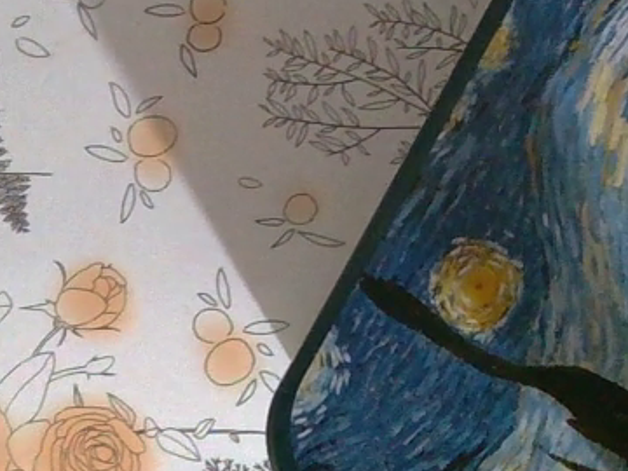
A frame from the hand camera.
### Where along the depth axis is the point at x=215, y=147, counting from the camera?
6.9 inches.

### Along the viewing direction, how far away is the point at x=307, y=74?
6.9 inches.

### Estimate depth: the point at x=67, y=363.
6.8 inches.

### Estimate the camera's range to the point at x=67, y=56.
7.0 inches.

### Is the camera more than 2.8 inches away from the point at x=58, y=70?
Yes.

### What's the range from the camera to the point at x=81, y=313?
6.8 inches.

